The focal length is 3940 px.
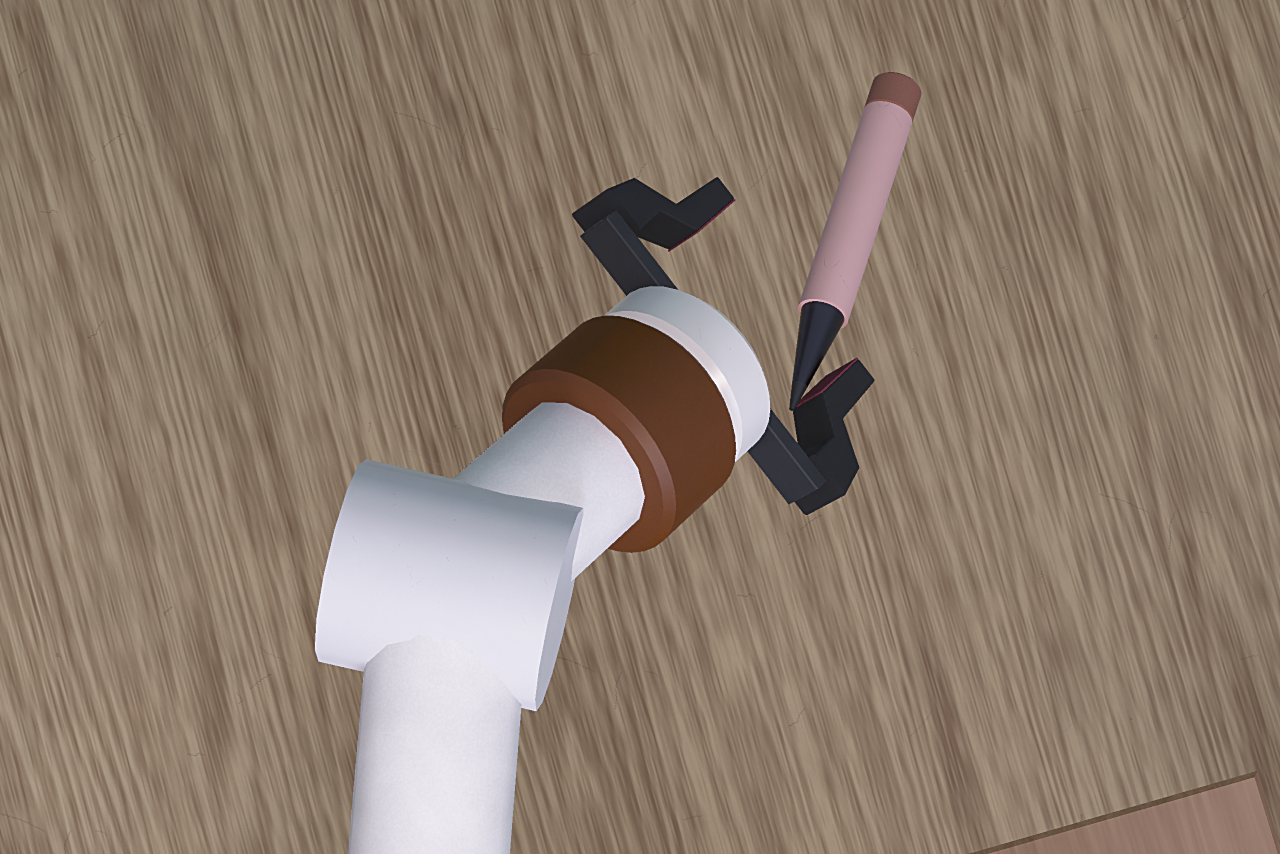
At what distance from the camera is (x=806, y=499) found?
1364 mm

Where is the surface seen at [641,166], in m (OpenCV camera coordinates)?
(0.001, -0.147, 2.232)

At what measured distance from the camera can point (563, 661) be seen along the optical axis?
2.201 meters

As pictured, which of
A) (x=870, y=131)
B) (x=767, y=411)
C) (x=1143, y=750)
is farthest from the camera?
(x=1143, y=750)

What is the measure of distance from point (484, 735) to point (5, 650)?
1029 mm

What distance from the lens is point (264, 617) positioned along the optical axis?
2213mm

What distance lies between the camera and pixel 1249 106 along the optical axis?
2.218 meters

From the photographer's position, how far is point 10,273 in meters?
2.243

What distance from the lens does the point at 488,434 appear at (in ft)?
7.278

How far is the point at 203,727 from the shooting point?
220.7 centimetres

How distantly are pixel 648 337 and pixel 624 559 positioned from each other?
2.981 ft

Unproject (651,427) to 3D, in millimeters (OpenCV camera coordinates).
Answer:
(4, 0, 1285)

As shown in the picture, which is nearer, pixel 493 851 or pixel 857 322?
pixel 493 851

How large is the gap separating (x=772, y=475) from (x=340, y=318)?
902 mm

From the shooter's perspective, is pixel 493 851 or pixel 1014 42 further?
pixel 1014 42

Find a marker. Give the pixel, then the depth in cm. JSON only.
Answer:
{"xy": [853, 222], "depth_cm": 139.5}

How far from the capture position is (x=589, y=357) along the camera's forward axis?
1.297 metres

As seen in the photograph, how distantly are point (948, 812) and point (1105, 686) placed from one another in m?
0.112
